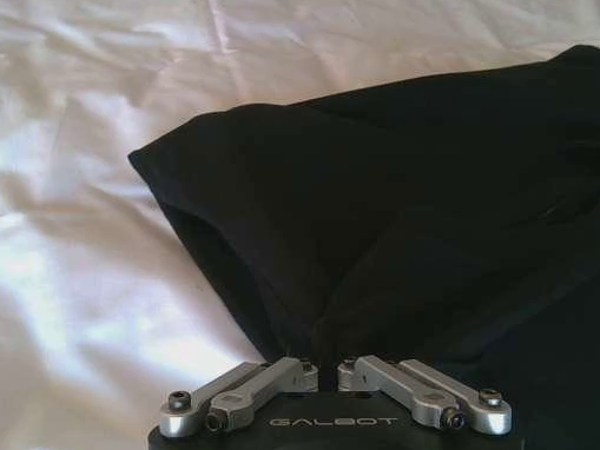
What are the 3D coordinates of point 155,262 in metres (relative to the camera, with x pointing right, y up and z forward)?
(-0.092, -0.024, 0.293)

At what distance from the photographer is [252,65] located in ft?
1.518

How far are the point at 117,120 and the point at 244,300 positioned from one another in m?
0.209

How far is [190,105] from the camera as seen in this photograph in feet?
1.323

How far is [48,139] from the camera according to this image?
360 millimetres

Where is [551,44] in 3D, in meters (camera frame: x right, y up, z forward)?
(0.320, 0.230, 0.603)

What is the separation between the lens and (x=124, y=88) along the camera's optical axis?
41.8 centimetres

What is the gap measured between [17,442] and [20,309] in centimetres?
7.8

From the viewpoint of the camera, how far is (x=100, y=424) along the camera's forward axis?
22.4 centimetres

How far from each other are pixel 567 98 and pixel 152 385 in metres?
0.434

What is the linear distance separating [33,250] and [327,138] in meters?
0.215

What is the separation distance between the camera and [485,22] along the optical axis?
2.076 feet

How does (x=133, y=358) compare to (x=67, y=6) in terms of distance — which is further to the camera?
(x=67, y=6)

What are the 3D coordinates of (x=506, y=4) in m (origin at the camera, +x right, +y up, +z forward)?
(0.296, 0.317, 0.682)

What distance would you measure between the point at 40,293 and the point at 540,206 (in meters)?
0.333

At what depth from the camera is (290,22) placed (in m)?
0.548

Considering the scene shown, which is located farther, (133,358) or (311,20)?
(311,20)

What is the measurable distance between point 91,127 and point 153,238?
0.132m

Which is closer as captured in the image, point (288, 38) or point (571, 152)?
point (571, 152)

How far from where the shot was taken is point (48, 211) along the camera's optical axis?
313 millimetres

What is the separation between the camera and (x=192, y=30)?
0.514m

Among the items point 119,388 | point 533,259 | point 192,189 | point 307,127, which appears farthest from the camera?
point 307,127

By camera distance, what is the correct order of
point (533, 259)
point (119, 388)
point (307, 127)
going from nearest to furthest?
point (119, 388), point (533, 259), point (307, 127)
